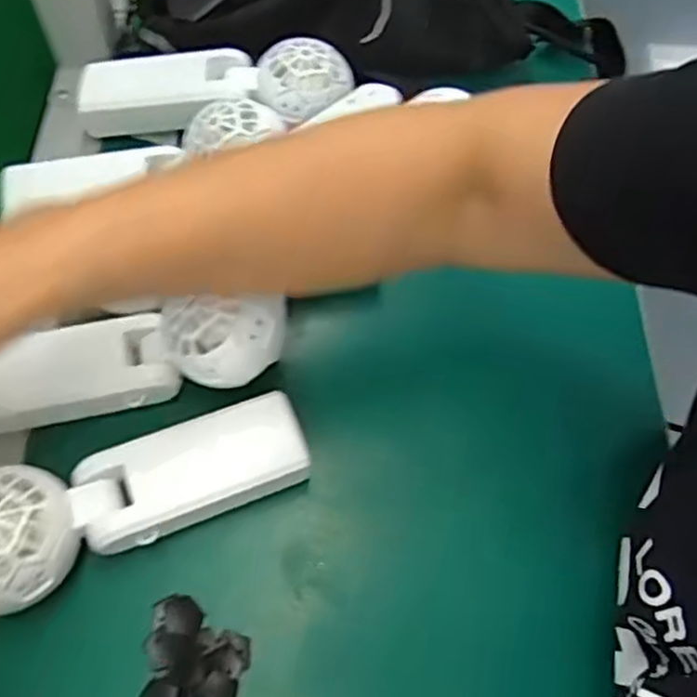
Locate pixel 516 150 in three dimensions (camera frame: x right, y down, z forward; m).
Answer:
(0.069, -0.082, 0.291)

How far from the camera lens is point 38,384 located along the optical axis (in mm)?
349

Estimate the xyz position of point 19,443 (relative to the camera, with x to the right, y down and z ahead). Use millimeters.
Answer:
(-172, 49, 369)

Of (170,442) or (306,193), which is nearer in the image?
(306,193)

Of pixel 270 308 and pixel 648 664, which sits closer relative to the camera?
pixel 648 664

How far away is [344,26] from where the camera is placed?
0.471 meters

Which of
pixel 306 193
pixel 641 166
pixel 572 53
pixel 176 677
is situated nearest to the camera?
pixel 641 166

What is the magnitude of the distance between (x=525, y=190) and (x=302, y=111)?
0.195 metres

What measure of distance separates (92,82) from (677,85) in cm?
35.2

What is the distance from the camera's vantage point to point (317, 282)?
12.29 inches

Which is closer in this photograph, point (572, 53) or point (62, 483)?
point (62, 483)

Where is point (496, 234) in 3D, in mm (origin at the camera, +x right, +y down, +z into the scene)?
(62, -48, 298)

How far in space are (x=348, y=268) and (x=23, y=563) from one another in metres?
0.188

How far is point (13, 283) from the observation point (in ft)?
0.788

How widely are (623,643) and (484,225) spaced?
17.5cm

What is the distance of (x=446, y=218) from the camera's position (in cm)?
29.5

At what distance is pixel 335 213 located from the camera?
0.955ft

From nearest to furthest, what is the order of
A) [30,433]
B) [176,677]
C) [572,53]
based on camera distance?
[176,677] < [30,433] < [572,53]

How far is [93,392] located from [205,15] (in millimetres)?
264

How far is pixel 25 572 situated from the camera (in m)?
0.305

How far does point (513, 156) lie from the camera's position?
0.291 meters

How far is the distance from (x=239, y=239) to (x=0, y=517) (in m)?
0.155

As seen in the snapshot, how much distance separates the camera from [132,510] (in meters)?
0.327
